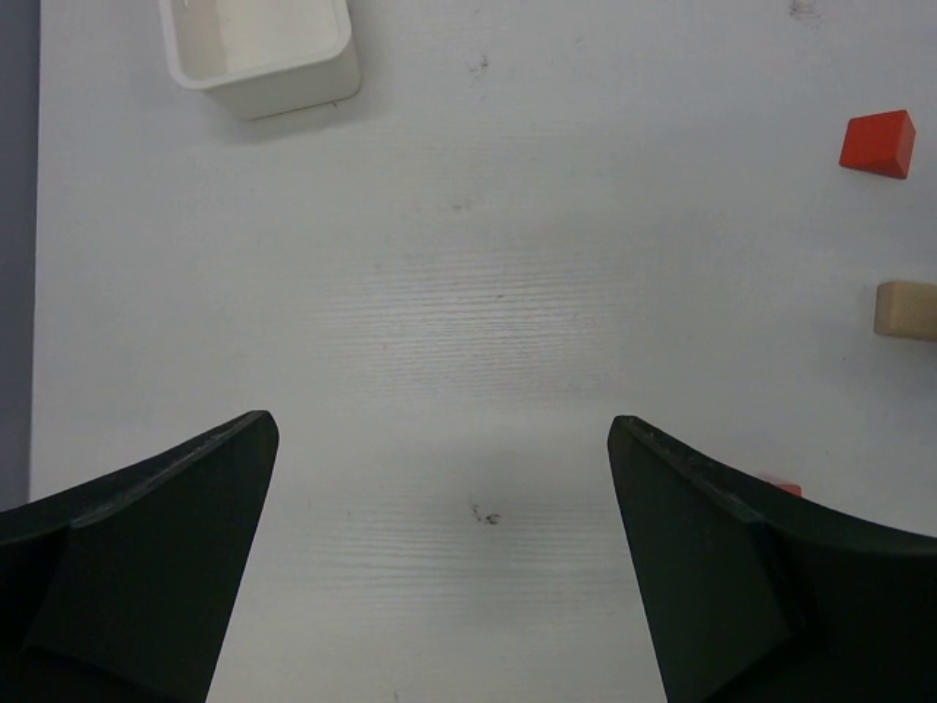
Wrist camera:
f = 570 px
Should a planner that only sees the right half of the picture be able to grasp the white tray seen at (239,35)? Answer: no
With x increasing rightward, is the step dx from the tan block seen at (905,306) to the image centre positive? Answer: no
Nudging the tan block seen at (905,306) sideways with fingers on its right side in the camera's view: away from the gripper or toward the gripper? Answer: toward the gripper
